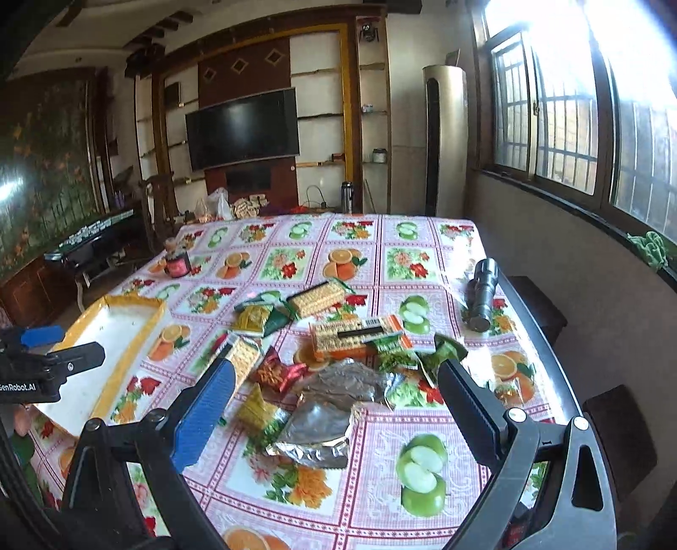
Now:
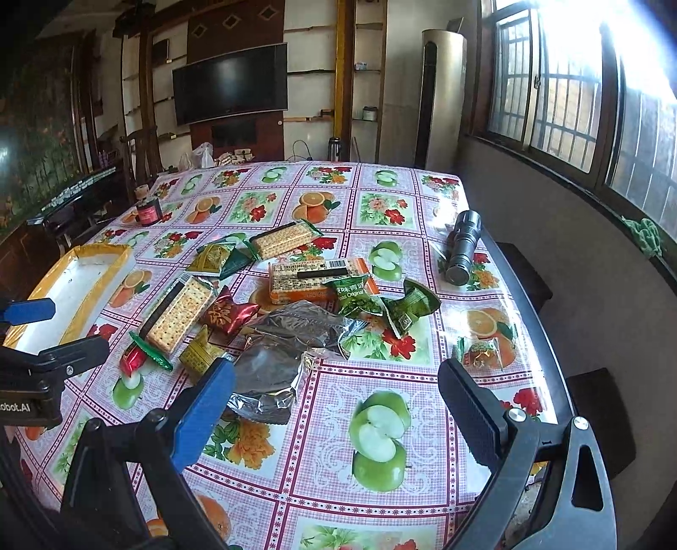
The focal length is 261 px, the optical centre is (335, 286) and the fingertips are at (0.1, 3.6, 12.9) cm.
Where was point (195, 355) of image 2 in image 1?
[253, 412]
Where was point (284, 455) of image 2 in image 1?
[341, 495]
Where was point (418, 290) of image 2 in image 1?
[447, 343]
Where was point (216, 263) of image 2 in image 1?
[258, 323]
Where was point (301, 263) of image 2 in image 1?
[340, 322]
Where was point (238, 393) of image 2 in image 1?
[296, 444]
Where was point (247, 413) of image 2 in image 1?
[307, 461]
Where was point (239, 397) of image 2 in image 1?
[298, 448]
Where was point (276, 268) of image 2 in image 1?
[317, 328]
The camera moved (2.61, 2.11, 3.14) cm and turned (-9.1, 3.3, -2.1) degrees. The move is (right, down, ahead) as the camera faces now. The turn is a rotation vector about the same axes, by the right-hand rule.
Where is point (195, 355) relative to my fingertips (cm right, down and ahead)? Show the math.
Match in image 1: (253, 412)
Lens distortion: too large to triangulate
Estimated depth ≈ 19.5 cm
Right of the camera ≈ -12.0 cm
Down from the camera ≈ 5.9 cm
Offset = (right, down, depth) − fingertips = (-12.0, 5.9, 19.5) − (0.1, 3.6, 12.9) = (-12.1, 2.3, 6.6) cm
Would closing now pinch that exact spot? no
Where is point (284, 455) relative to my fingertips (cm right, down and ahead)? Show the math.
Match in image 1: (341, 495)
Lens distortion: too large to triangulate
Estimated depth ≈ 16.0 cm
Right of the camera ≈ -3.8 cm
Down from the camera ≈ 12.5 cm
Offset = (right, down, depth) − fingertips = (-3.8, 12.5, 16.0) − (0.1, 3.6, 12.9) = (-3.9, 8.9, 3.1) cm
Would closing now pinch that exact spot? no
